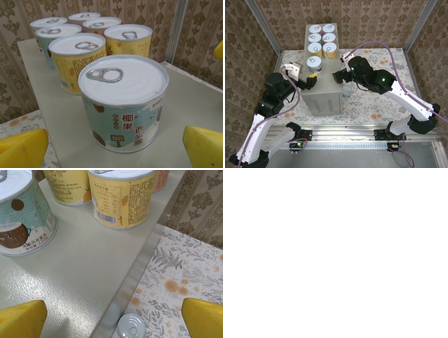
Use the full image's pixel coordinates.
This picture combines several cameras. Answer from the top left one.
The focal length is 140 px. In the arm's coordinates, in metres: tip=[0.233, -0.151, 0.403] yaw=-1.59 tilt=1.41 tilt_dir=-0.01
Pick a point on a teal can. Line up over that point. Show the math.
Teal can: at (123, 105)
Spot straight below the gripper: (116, 162)
Offset right in the image ~ 0.007 m
Offset up in the image ~ 0.007 m
Image right, in the arm's axes = (cos(yaw), sin(yaw)) = (cos(-1.59), sin(-1.59)) = (-0.019, -1.000)
Image up, in the arm's axes = (-sin(yaw), cos(yaw)) = (1.000, -0.019)
Move = offset right * image right + offset up * image up = 0.007 * (-0.019, -1.000) + 0.007 * (1.000, -0.019) = (0.007, -0.007) m
New position = tip + move = (0.233, -0.151) + (0.007, -0.007) = (0.240, -0.158) m
Length of the move = sqrt(0.007**2 + (-0.007)**2) = 0.010 m
Lined up to begin with (within 0.02 m)? 0.010 < 0.02, so yes
